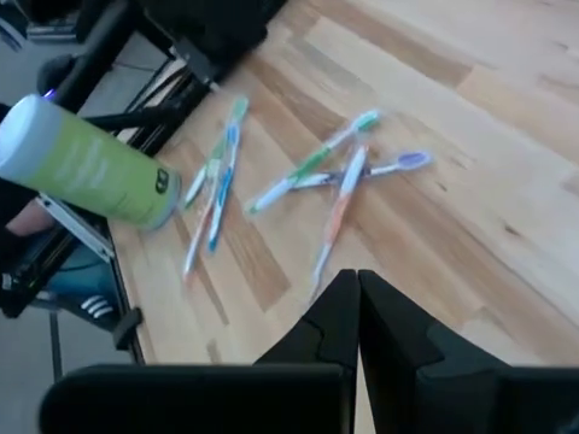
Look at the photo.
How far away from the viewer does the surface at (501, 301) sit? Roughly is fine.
12 inches
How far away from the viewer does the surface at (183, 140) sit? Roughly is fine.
26 inches
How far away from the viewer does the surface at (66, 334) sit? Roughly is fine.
96 inches
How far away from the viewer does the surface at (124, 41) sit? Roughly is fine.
38 inches
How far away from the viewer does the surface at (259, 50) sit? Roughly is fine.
25 inches
